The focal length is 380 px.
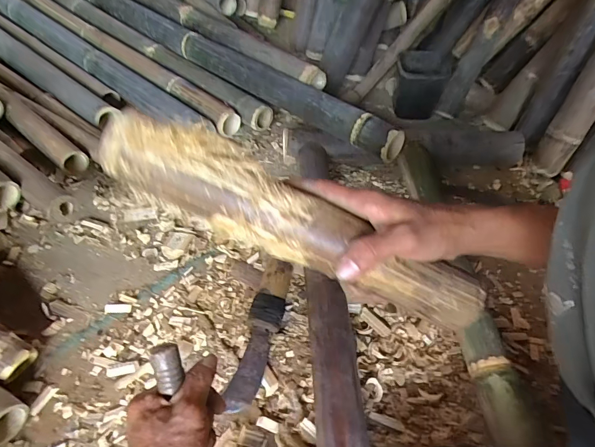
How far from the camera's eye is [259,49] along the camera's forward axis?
0.868m

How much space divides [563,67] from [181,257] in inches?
32.31

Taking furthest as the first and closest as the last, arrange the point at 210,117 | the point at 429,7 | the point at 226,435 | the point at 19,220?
the point at 429,7, the point at 210,117, the point at 19,220, the point at 226,435

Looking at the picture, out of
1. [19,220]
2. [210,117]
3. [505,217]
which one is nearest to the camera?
[505,217]

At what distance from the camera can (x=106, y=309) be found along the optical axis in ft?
1.923

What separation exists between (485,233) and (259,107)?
24.68 inches

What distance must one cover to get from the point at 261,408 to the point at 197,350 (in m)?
0.127

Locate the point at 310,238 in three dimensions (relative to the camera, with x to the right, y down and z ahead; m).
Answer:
(0.011, 0.013, 0.330)

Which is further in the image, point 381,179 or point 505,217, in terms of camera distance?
point 381,179

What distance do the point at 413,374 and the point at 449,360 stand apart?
6.2 cm

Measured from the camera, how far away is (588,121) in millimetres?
732

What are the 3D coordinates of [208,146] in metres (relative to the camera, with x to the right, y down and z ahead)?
(-0.077, -0.066, 0.329)

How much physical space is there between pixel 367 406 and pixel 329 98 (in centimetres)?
53.1

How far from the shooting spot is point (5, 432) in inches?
18.44

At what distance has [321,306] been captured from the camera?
53.4 cm

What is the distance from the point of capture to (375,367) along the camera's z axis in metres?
0.539

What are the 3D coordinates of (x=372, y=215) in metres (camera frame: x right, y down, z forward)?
(0.067, -0.007, 0.341)

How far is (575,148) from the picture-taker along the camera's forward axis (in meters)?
0.758

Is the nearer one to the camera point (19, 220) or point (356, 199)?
point (356, 199)

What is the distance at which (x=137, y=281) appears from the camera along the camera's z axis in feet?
2.054

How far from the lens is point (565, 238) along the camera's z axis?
0.212m

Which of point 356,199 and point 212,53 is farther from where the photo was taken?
point 212,53

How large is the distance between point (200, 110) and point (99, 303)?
0.457m
